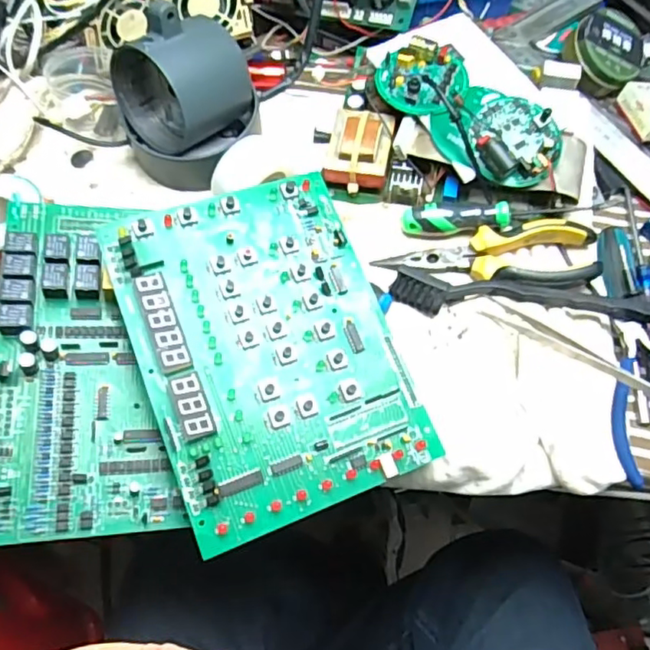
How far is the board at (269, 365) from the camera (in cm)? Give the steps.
Endpoints: (219, 195), (324, 509)
True size ~ 21.1 cm
Size in pixels = sqrt((324 - 219)**2 + (509 - 195)**2) = 331 px
Focal length ~ 590 px
Distance = focal length * true size / size in pixels = 590 * 21.1 / 331 = 37.6 cm
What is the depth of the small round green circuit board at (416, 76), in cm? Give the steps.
Endpoints: (372, 79), (469, 79)
True size ~ 7.6 cm
Size in pixels = 469 - 372 = 97 px
Distance = focal length * true size / size in pixels = 590 * 7.6 / 97 = 46.2 cm
